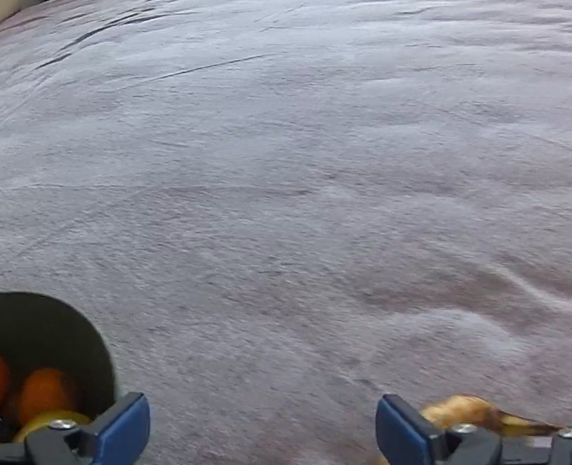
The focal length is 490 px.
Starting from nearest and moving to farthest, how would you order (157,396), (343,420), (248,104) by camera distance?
1. (343,420)
2. (157,396)
3. (248,104)

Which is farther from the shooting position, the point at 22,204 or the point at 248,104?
the point at 248,104

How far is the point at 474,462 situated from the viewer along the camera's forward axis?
2.99 inches

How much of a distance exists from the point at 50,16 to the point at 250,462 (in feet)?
4.675

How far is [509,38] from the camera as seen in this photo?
2.089ft

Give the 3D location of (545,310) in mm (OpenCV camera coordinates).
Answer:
(170, 47, 289)

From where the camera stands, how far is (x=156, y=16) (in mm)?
941

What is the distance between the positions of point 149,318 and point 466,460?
29.1 cm

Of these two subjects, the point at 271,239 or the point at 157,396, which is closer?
the point at 157,396

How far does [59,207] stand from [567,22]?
32.58 inches

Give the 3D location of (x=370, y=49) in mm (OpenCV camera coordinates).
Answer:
(116, -250, 636)

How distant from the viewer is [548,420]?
23.5cm

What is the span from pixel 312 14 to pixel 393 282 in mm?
618

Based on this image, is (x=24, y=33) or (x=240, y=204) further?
(x=24, y=33)

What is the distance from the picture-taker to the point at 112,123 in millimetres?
583

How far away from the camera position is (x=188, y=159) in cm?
48.5

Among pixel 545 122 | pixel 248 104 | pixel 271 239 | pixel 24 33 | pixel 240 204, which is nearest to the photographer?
pixel 271 239

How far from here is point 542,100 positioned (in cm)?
49.2

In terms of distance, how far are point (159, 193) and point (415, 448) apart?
0.388 m

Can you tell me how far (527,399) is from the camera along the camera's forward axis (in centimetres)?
24.7

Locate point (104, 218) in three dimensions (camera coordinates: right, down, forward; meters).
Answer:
(-0.166, -0.015, 0.433)

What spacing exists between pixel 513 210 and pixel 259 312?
0.699 ft

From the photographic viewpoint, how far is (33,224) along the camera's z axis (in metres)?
0.445
